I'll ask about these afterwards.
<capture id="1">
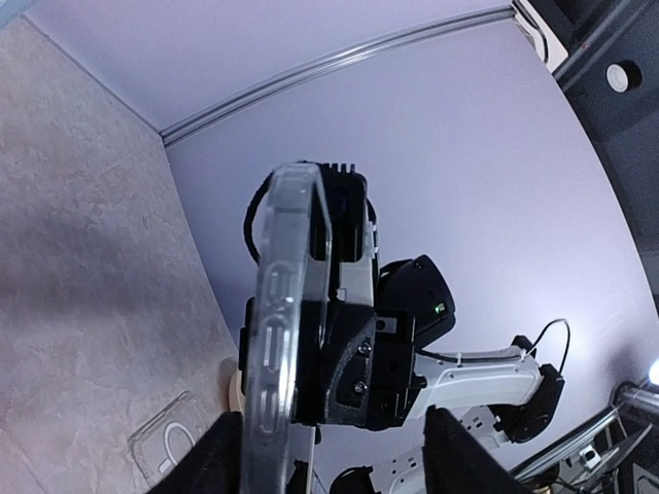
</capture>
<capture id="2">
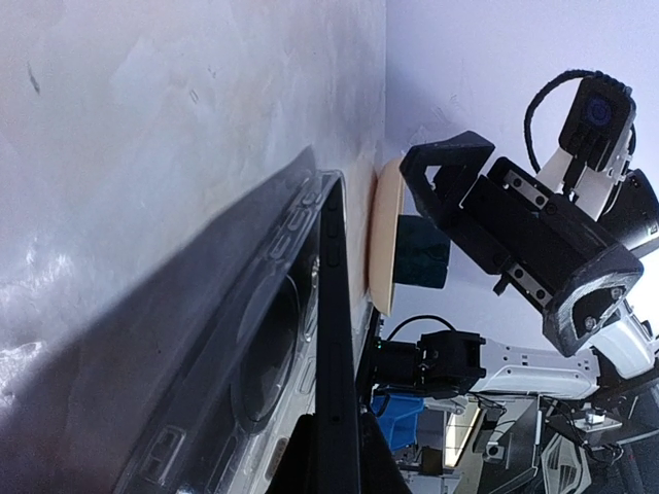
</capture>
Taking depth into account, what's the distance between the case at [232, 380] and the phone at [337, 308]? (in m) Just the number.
0.030
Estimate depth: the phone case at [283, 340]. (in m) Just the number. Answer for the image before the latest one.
0.078
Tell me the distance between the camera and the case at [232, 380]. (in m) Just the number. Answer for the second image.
0.079
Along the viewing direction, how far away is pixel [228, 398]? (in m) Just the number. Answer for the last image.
0.079
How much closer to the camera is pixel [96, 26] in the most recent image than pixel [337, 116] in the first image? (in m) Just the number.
0.715
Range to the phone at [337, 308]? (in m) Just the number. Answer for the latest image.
0.084
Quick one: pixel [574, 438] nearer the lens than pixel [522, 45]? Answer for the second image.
Nope.
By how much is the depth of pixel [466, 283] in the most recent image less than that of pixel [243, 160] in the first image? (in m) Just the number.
0.110
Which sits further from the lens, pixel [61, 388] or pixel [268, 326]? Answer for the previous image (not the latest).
pixel [61, 388]
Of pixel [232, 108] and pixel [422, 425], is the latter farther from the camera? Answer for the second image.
Yep.
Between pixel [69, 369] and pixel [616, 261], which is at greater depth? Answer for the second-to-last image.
pixel [616, 261]
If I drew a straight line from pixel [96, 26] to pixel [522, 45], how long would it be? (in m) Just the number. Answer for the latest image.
0.586
